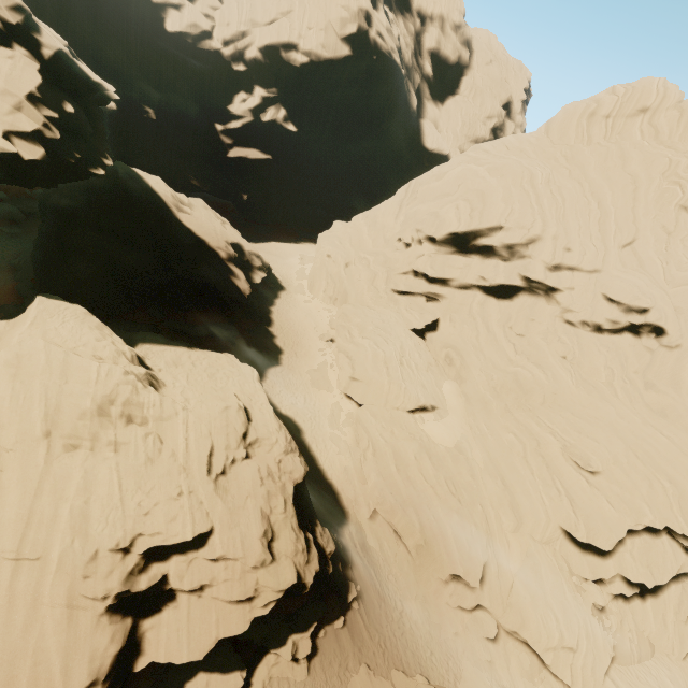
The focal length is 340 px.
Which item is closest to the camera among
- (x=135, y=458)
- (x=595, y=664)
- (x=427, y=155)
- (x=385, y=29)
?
(x=135, y=458)

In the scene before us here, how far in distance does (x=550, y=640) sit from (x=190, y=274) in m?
38.0

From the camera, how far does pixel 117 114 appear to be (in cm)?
4441

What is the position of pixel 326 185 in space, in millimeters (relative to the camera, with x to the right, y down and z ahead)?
(-3455, -30883, 67000)

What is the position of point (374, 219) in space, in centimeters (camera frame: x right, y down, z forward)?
(392, -1590, 4406)

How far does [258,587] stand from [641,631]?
1181 inches

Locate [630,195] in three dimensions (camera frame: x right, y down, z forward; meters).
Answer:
(26.68, -13.86, 32.03)

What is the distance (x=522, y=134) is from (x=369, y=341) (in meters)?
28.0

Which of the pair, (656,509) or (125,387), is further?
(656,509)

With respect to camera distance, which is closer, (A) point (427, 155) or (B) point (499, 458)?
(B) point (499, 458)

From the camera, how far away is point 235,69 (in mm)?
52156

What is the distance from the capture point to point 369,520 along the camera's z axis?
83.5ft

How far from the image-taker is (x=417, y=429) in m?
28.6

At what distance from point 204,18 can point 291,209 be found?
94.6 ft

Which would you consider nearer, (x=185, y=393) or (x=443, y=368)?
(x=185, y=393)

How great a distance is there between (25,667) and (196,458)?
7621 millimetres

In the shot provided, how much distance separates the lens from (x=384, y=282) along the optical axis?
39.8 m

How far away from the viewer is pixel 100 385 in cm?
1477

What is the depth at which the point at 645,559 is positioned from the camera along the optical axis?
80.8 ft

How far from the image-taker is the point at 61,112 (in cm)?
1808

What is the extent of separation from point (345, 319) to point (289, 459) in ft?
63.8

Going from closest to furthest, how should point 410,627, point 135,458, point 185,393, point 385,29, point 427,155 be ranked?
point 135,458, point 185,393, point 410,627, point 385,29, point 427,155

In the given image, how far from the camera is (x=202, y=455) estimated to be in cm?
1608
